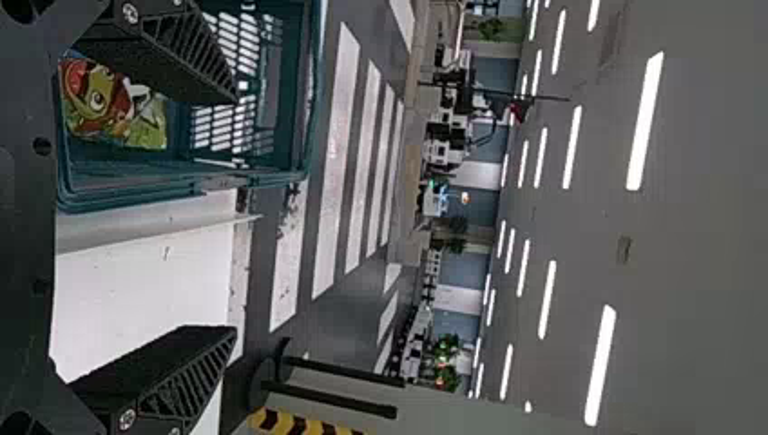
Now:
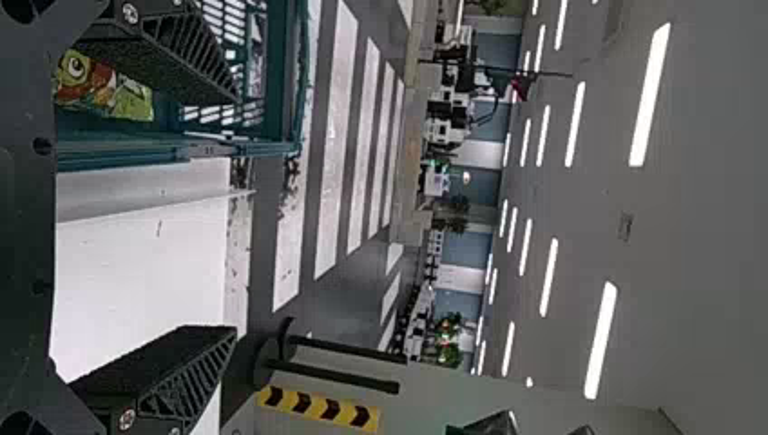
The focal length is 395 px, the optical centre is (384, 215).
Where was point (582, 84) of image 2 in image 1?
[578, 108]
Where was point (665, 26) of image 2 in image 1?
[658, 55]
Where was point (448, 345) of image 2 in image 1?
[445, 367]
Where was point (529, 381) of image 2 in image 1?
[528, 406]
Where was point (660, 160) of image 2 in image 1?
[657, 184]
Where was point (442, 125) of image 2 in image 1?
[441, 147]
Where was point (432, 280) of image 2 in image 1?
[429, 300]
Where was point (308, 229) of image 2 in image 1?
[307, 248]
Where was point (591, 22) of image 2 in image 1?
[586, 49]
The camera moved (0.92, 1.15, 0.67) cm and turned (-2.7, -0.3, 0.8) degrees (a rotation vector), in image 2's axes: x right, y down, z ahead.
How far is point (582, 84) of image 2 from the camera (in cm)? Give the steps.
Match in image 1: (578, 108)
Lens distortion: small
Without the rotation = (578, 108) rotated by (2.7, 0.3, -0.8) degrees = (582, 85)
Shift in y = 85 - 84 = 1 px, too small to triangulate
Depth by eye ~ 583.4 cm
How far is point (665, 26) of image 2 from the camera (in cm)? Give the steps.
Match in image 1: (658, 55)
Lens distortion: small
Without the rotation = (658, 55) rotated by (2.7, 0.3, -0.8) degrees = (664, 28)
Shift in y = 28 - 26 = 2 px, too small to triangulate
Depth by eye ~ 343.1 cm
